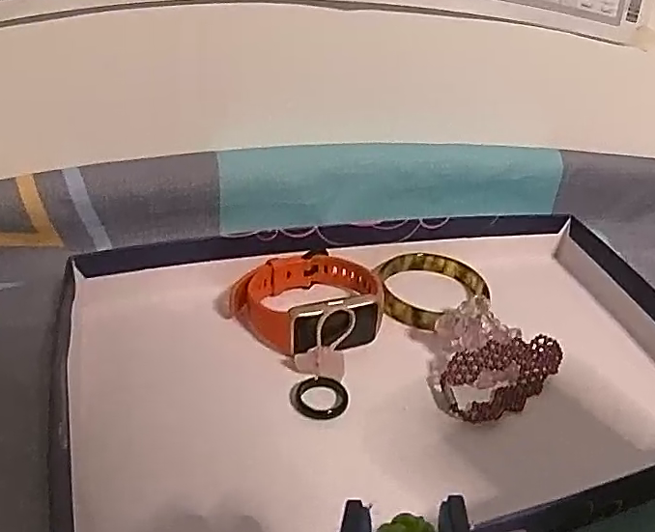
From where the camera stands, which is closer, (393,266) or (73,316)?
(73,316)

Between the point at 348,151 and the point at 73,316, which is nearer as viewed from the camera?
the point at 73,316

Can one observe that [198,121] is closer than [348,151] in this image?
Yes

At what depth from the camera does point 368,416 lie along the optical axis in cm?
24.1

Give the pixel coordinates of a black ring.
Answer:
(322, 400)

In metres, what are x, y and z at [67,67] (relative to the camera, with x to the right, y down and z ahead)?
(-0.153, -0.120, 0.311)

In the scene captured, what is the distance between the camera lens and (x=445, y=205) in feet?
1.351

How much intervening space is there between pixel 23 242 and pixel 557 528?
0.327 meters

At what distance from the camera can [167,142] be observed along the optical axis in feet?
1.164

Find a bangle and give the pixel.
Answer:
[433, 289]

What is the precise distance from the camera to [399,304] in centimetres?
29.5

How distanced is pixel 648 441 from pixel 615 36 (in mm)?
323

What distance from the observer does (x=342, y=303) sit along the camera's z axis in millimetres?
263

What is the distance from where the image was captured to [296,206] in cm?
37.9

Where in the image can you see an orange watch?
[300,300]

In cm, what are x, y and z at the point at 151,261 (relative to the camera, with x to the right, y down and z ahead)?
(-8.9, -0.4, 29.3)

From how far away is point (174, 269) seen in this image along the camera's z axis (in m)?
0.297

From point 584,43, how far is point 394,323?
0.910 ft

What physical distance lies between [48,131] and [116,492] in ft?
0.743

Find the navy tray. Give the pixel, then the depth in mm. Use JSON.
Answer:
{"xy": [64, 419], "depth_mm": 200}

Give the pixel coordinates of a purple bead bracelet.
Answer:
(498, 376)

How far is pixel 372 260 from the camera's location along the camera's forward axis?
0.328 m
